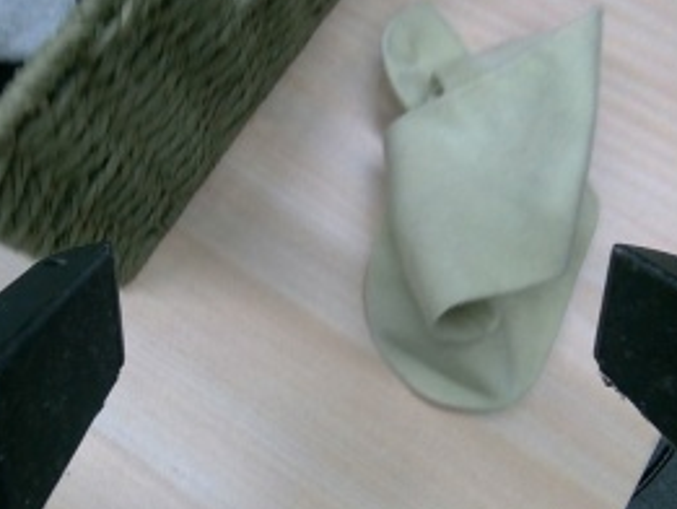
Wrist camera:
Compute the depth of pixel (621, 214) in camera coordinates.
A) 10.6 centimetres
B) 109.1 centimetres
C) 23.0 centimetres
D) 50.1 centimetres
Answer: C
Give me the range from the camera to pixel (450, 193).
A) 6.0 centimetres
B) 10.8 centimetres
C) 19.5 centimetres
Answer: C
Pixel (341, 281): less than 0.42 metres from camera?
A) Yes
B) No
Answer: A
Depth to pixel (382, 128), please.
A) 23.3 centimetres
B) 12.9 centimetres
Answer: A
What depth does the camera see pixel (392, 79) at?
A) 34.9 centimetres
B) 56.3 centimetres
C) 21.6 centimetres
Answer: C
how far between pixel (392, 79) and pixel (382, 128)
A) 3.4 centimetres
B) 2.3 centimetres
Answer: B
